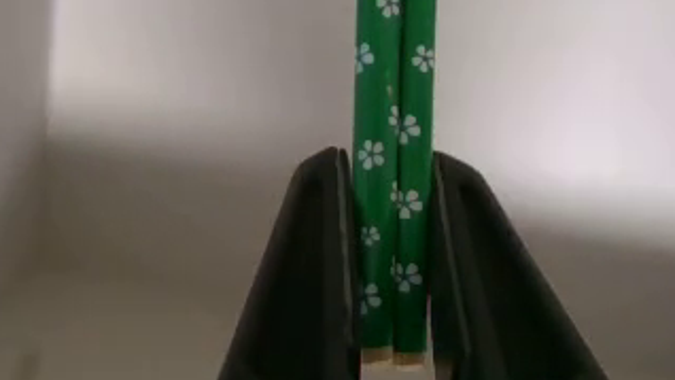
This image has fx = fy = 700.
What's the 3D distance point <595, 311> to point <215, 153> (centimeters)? 18.3 centimeters
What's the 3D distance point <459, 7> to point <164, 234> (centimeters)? 15.7 centimeters
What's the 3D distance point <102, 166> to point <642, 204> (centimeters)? 23.2 centimeters
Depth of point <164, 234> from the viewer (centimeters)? 30.2 centimeters
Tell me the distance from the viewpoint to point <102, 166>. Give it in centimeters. 29.2 centimeters
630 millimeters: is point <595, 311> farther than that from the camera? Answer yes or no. no
